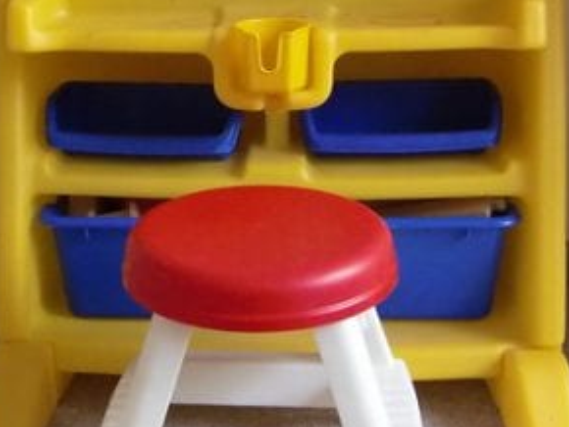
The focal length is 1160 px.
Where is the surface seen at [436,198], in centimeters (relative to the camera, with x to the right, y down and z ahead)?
(14, -1, 106)

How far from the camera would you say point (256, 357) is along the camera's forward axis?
1031mm

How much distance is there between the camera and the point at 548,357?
1.04 m

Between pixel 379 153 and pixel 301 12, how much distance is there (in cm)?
14

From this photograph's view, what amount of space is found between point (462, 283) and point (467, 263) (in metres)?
0.02

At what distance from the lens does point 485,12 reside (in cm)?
101

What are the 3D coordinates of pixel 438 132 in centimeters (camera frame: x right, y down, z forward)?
(14, -7, 105)

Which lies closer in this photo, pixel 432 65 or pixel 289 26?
pixel 289 26

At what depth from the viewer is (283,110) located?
957 millimetres

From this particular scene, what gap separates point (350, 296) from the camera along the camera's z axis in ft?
2.52

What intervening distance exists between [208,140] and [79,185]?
0.12 metres

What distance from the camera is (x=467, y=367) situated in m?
1.06

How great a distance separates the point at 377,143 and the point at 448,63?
0.51ft

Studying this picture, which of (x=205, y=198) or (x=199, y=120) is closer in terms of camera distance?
(x=205, y=198)

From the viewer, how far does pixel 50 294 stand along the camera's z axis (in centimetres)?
111

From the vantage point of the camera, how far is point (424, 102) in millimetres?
1087

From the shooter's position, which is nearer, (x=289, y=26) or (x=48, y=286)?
(x=289, y=26)

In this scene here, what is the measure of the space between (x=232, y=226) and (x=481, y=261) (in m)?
0.32

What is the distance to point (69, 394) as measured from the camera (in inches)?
44.1

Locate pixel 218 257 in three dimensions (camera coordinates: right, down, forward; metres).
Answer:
(-0.04, 0.03, 0.77)

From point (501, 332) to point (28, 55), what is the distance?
0.49m
